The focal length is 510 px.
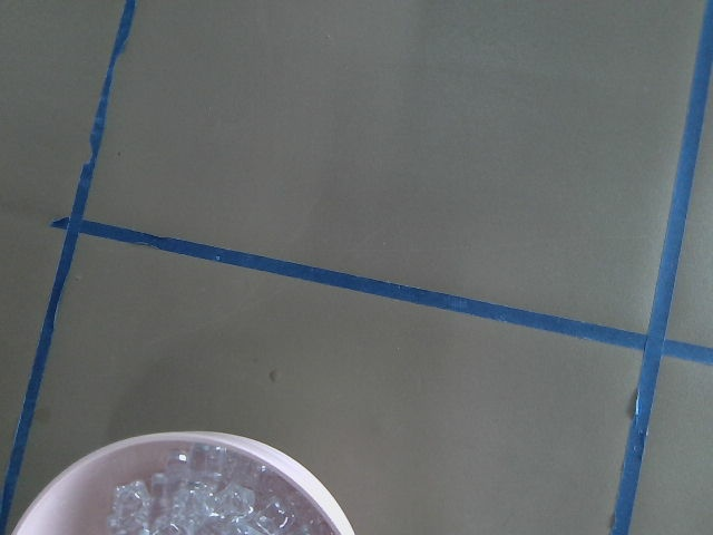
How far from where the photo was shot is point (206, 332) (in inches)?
14.09

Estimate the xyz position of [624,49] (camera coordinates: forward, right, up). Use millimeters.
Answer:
(337, 175, 142)

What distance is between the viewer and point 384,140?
1.158 ft

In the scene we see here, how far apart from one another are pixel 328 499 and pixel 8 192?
1.071 feet

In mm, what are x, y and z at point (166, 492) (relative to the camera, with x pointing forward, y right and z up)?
(308, -115, -136)

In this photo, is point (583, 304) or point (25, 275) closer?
point (583, 304)

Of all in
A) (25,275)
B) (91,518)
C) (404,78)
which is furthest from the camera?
(25,275)

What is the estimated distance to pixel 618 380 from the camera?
0.321 m

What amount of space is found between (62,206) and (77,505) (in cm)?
20.9

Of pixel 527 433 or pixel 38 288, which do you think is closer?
pixel 527 433

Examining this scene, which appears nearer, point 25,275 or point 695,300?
point 695,300

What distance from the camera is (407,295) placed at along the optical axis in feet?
1.124

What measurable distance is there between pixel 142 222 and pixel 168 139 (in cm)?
6.3

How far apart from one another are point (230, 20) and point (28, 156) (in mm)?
183

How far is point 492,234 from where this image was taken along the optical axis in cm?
33.9

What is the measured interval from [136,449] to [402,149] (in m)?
0.242

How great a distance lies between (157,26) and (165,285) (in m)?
0.194

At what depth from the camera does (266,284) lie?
0.355 m

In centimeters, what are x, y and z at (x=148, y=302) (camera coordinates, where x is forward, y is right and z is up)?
(36.5, -14.8, -2.6)

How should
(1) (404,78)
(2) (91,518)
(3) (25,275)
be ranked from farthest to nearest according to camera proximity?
(3) (25,275) → (1) (404,78) → (2) (91,518)

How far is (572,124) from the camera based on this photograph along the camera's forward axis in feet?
1.108

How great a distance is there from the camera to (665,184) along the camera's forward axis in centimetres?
32.7

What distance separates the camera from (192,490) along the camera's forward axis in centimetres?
30.6
